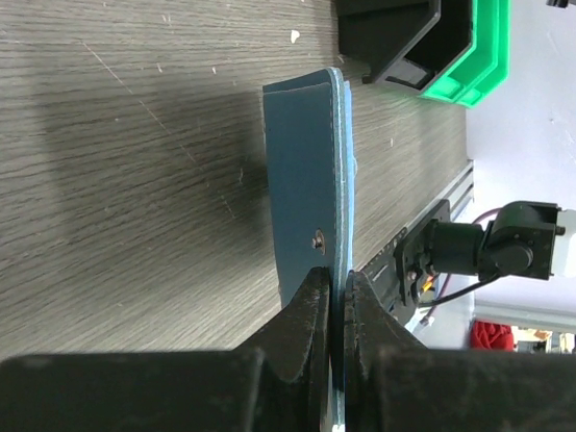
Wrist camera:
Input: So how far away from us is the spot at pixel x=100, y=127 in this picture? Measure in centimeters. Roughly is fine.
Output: 18
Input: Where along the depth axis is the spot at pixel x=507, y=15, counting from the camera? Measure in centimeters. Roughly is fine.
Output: 55
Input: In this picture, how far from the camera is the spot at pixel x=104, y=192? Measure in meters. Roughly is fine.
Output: 0.19
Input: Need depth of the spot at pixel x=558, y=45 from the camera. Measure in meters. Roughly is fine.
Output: 0.63
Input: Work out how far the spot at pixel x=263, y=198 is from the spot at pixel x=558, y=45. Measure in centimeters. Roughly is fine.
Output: 61
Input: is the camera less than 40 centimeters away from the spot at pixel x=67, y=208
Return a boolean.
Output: true
